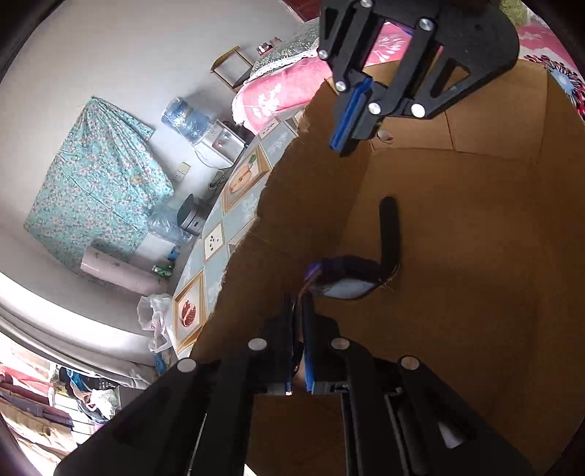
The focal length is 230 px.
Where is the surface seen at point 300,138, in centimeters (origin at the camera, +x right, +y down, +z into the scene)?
(0.7, -8.9, 17.1)

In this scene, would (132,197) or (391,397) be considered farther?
(132,197)

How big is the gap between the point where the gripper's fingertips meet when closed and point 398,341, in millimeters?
96

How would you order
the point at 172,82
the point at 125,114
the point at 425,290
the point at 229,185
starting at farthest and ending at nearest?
the point at 172,82
the point at 125,114
the point at 229,185
the point at 425,290

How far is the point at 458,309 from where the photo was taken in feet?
0.432

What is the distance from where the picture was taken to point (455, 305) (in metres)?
0.134

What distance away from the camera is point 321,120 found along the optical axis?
18.0 centimetres

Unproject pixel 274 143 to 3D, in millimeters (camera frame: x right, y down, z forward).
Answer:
(-37, -202, 409)

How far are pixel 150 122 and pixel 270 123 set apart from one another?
153.0 cm

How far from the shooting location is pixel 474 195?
5.90 inches

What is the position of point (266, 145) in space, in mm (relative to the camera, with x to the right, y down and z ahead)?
(-54, -206, 425)

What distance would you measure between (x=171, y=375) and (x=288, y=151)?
0.165 meters

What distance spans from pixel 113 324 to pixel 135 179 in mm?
1084

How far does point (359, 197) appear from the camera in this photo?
0.232 m

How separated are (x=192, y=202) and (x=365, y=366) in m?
1.588

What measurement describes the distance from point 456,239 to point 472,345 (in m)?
0.088

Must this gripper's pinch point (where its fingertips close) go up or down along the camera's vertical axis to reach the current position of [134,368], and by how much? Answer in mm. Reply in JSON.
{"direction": "down", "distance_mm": 827}

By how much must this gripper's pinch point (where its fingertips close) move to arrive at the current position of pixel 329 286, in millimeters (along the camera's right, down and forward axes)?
(21, -12, -4)

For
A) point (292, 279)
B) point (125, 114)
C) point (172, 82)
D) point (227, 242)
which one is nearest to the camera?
point (292, 279)

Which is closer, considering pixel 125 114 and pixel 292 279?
pixel 292 279

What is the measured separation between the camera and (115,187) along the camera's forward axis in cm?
128.8

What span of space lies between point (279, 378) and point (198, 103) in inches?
80.90

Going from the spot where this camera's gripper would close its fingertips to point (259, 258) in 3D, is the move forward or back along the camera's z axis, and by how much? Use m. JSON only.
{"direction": "forward", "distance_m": 0.037}

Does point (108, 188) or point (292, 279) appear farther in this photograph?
point (108, 188)

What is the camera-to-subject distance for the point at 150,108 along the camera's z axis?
127.4 cm

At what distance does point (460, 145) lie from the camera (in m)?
0.164

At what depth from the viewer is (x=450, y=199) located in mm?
166
